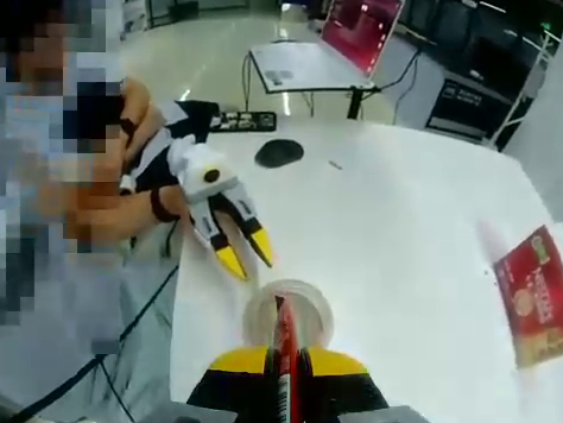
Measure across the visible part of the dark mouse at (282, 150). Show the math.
Real size ≈ 10.3 cm
Edge pixels: (255, 161), (300, 144)
Size in the image = √((300 - 255)² + (161 - 144)²) = 48 px
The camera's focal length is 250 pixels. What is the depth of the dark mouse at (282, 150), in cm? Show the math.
Depth = focal length · real size / size in the image = 250 · 10.3 / 48 = 53.6 cm
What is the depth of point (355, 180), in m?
0.491
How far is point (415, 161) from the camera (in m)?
0.553
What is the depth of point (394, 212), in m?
0.454
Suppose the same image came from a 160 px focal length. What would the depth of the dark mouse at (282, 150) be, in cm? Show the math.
Depth = focal length · real size / size in the image = 160 · 10.3 / 48 = 34.3 cm
